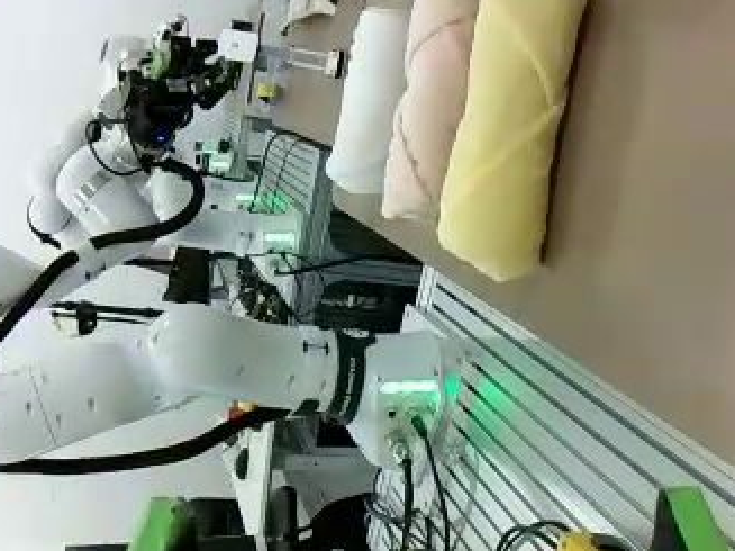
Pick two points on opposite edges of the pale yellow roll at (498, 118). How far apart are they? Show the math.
Physical span ≈ 6.9 cm
Edge pixels: (463, 112), (556, 129)
Apparent span = √((556 − 463)² + (129 − 112)²) = 95 px
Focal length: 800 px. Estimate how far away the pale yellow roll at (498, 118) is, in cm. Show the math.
Depth = focal length × physical span / apparent span = 800 × 6.9 / 95 = 58.1 cm
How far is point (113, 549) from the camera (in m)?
1.38
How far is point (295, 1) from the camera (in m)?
2.39
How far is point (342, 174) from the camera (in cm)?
91.1
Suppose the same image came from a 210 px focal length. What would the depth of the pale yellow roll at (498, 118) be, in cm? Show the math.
Depth = focal length × physical span / apparent span = 210 × 6.9 / 95 = 15.3 cm
